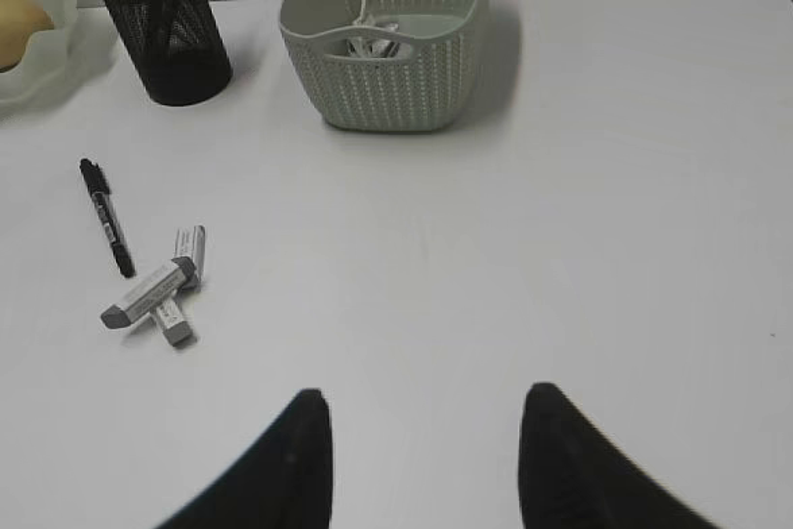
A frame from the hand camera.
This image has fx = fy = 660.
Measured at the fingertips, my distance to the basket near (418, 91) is 16.2 inches.
